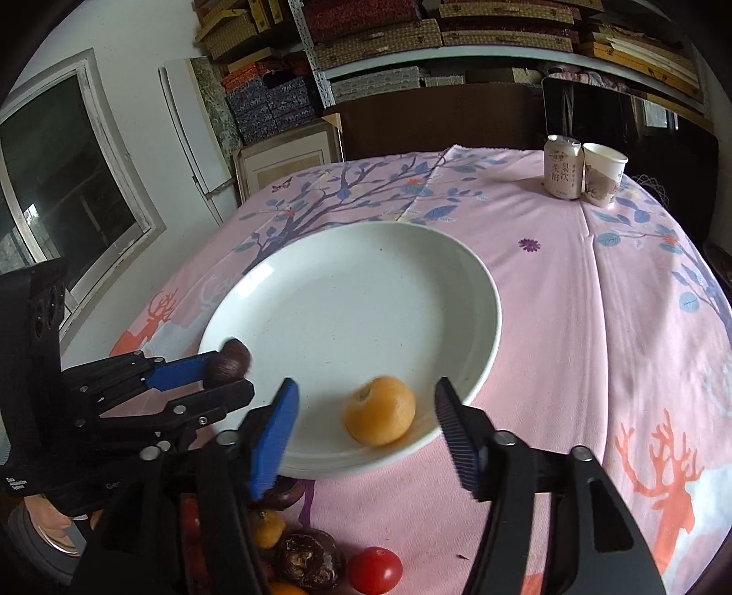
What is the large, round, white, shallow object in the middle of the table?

It is a white plate.

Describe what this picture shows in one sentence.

Two black robotic grippers are at work over a table with a pink patterned cloth, where an orange fruit sits on a big white dish, one gripper holds a small brown item, and more small fruits lie in front.

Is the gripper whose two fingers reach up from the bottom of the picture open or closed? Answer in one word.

Open

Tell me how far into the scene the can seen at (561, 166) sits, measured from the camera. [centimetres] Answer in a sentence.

The depth is 29.3 centimetres.

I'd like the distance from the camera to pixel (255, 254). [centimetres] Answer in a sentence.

It's 40.3 centimetres away.

